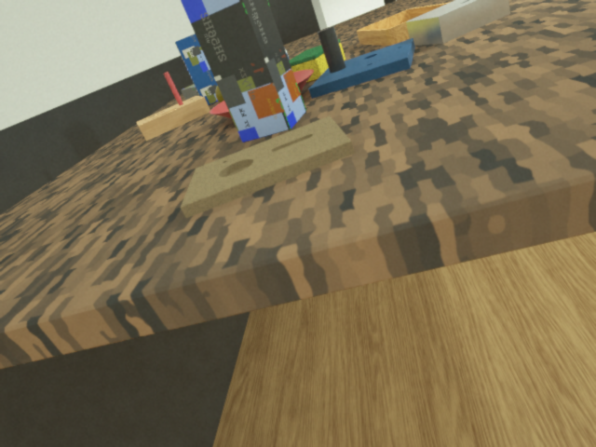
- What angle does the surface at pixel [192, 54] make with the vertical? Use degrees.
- 0°
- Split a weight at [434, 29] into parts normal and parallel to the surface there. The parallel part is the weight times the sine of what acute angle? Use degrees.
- 90°
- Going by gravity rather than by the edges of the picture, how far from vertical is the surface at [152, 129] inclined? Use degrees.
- 0°
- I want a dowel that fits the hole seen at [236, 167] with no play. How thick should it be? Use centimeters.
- 3 cm
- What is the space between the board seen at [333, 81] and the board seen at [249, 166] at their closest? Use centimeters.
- 14 cm
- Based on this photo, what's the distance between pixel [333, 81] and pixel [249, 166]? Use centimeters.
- 21 cm
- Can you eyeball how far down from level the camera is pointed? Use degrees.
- 26°
